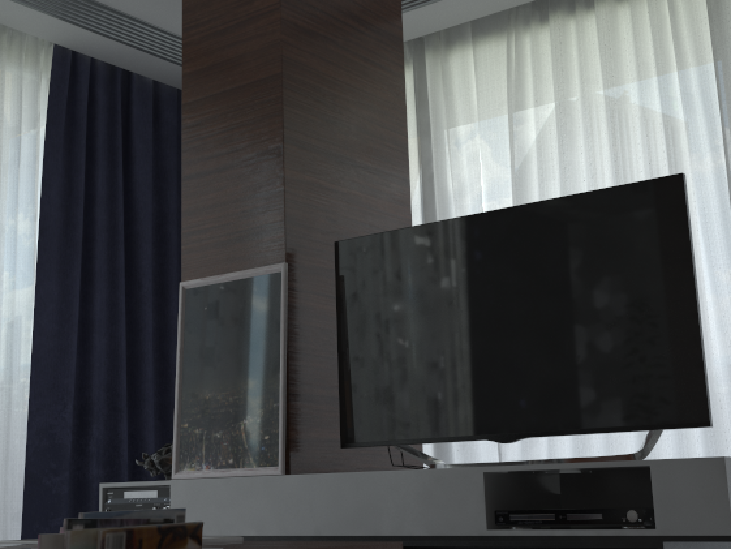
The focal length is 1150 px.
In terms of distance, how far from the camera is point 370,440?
378cm

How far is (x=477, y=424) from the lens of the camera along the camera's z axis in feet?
11.7

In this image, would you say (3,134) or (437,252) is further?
(3,134)

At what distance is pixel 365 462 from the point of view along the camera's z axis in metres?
4.11

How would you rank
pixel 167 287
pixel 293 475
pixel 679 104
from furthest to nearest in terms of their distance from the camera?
pixel 167 287, pixel 679 104, pixel 293 475

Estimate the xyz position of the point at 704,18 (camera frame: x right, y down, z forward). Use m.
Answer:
(1.38, -1.04, 4.75)

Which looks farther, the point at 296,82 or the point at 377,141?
the point at 377,141

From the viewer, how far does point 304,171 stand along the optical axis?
4.06 m

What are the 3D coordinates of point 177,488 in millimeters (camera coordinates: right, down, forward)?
(-648, 736, 3975)

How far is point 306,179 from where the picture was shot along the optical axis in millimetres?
4063

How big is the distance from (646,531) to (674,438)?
66.5 inches

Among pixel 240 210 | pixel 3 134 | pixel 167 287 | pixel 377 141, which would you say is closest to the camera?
pixel 240 210

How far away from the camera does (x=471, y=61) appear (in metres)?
5.40

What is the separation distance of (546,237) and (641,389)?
534 millimetres

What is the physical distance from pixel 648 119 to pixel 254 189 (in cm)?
178

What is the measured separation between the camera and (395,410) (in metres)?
3.74

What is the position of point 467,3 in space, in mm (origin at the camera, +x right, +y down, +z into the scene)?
(450, -1202, 5091)

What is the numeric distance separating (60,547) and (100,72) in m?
4.28

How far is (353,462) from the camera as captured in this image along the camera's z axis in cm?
405

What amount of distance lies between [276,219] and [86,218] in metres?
1.79

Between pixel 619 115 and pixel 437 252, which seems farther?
pixel 619 115

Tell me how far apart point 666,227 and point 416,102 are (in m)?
2.41

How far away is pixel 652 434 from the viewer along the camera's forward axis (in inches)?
130
